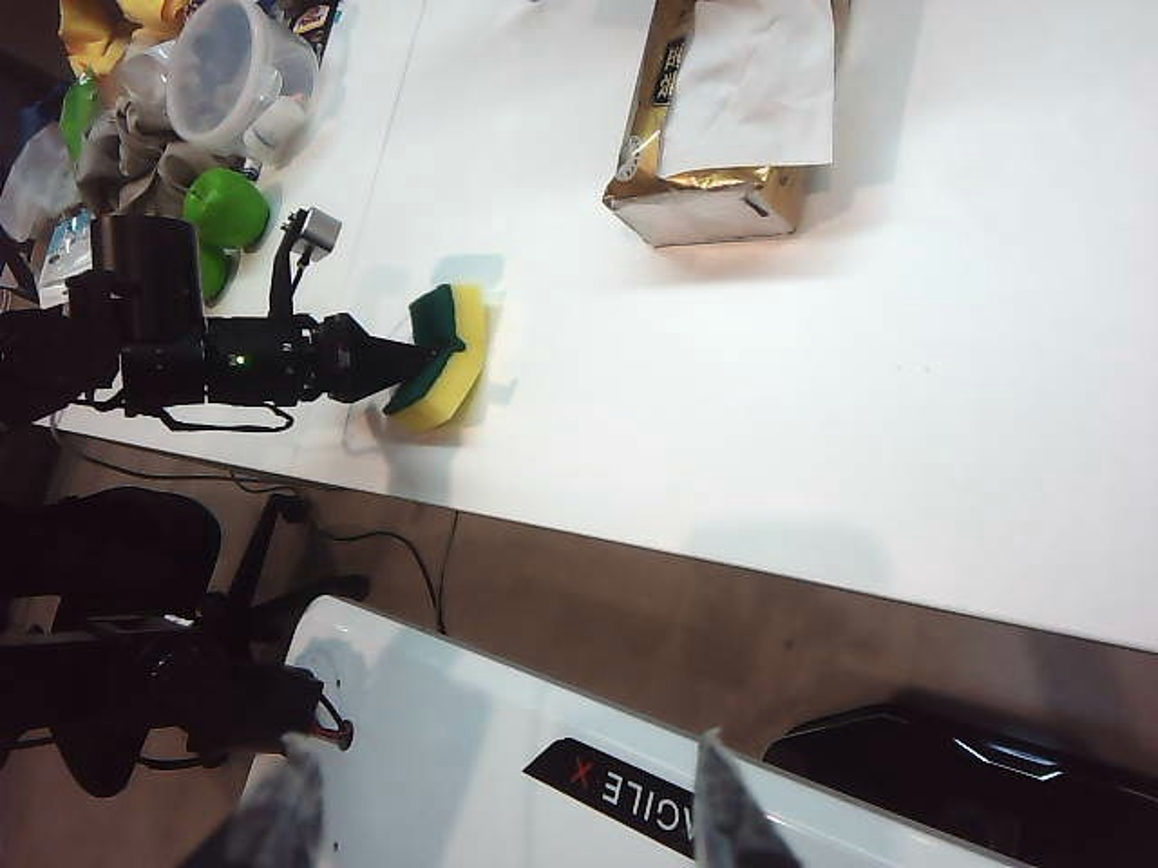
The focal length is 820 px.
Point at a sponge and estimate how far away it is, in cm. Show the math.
Position in the image: (447, 317)
Opposite edges: (423, 428), (459, 285)
Span in pixels = √((459 - 423)² + (428 - 285)²) = 147 px
Real span ≈ 10.6 cm
Depth = focal length × real span / span in pixels = 820 × 10.6 / 147 = 59.1 cm
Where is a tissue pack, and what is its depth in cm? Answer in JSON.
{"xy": [717, 203], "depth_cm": 42.1}
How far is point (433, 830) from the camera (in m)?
0.49
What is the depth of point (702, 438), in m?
0.44
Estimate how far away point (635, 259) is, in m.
0.51
